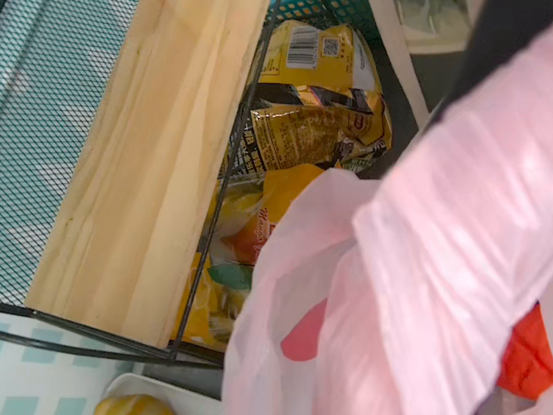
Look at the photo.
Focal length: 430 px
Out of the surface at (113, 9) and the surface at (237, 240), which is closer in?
the surface at (237, 240)

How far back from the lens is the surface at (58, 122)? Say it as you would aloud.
four hundred fifty-five millimetres

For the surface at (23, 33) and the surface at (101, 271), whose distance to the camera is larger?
the surface at (23, 33)

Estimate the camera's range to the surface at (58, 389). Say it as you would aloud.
four hundred sixty-six millimetres

